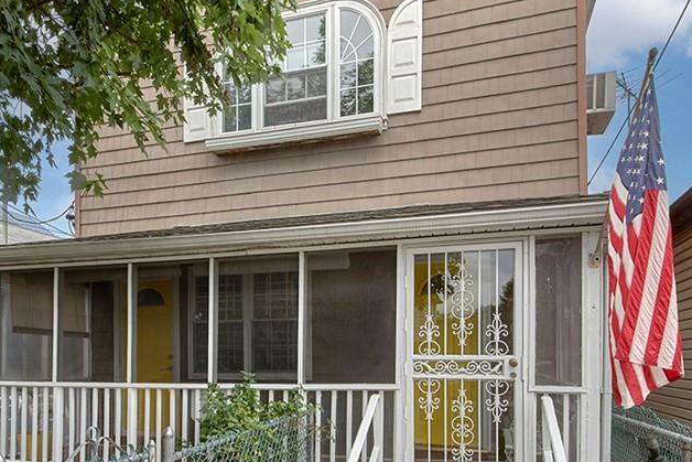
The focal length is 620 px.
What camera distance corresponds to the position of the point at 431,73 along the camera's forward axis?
6556 mm

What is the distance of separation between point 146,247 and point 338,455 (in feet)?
8.91

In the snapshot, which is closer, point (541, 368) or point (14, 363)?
point (541, 368)

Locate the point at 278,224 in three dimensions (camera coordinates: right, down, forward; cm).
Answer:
(-63, -6, 575)

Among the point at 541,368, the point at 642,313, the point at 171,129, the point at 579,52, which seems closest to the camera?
the point at 642,313

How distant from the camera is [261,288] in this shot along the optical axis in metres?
6.14

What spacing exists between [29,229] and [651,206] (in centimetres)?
1375

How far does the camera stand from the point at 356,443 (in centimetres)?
475

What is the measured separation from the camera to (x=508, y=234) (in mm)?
5249

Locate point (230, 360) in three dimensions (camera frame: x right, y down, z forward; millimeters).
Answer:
(-1160, 1292, 6186)

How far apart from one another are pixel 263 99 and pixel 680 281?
601 centimetres

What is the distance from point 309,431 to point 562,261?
2.53 m

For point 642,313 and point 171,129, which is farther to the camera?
point 171,129

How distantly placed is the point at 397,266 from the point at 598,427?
2.04 meters

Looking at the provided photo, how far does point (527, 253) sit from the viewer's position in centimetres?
520

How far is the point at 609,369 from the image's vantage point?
481 cm

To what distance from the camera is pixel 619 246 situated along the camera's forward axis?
4189 millimetres

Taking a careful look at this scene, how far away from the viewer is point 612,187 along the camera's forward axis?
4404 mm

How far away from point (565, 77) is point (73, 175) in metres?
4.52

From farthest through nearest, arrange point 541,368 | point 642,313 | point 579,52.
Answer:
1. point 579,52
2. point 541,368
3. point 642,313

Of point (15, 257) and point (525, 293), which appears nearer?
point (525, 293)

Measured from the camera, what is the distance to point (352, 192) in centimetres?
668

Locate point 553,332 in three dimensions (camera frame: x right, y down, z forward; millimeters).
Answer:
(1670, 821, 5136)
